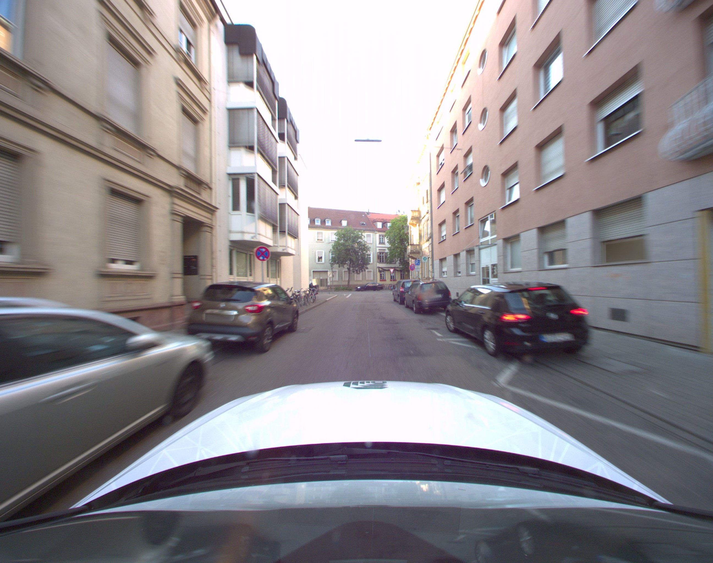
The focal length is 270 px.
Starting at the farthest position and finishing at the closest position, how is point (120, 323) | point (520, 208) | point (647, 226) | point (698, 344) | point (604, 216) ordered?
point (520, 208), point (604, 216), point (647, 226), point (698, 344), point (120, 323)

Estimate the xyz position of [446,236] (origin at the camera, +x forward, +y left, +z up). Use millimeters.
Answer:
(19083, -6058, 3051)

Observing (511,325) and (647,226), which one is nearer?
(511,325)

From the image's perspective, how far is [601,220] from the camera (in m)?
6.81

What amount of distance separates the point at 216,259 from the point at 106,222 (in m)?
4.53

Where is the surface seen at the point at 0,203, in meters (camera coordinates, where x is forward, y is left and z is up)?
(4.51, 6.11, 1.28)

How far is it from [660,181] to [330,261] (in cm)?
4872

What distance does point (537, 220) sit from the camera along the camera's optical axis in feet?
29.3

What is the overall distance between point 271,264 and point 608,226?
52.8ft

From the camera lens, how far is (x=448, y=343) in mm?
6305

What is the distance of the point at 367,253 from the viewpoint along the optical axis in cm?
5560

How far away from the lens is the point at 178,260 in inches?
332

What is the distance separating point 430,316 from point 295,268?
16.3 metres

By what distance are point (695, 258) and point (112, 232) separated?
12.1 meters

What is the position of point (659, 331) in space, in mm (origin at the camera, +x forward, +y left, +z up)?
(5333, -5955, -1010)

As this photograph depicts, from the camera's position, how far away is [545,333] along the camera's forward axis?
4689mm

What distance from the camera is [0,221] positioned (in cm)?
450

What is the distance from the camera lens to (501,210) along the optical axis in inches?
446

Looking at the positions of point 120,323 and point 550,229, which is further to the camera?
point 550,229

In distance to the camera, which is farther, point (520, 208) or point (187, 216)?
point (520, 208)

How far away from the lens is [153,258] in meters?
7.54

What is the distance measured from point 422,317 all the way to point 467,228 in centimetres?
681

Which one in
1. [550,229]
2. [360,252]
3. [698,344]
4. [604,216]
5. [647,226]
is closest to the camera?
[698,344]
